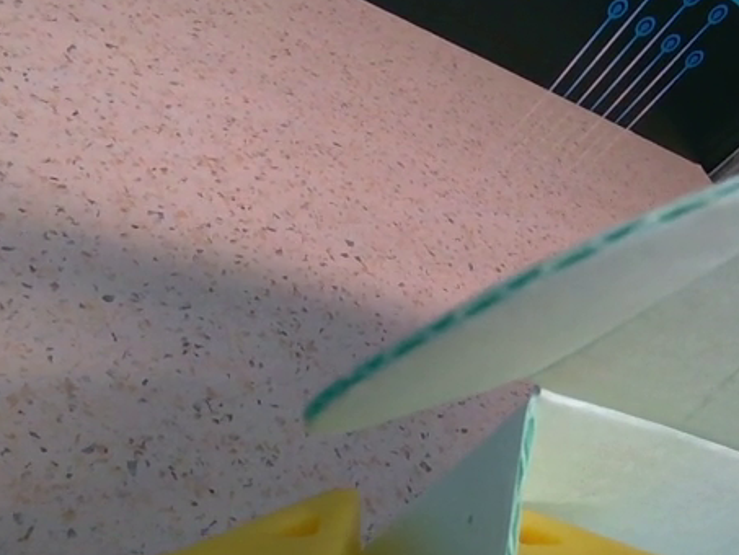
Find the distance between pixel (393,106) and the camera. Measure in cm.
39.0
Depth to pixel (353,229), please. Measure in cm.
29.2
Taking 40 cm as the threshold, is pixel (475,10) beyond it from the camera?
yes
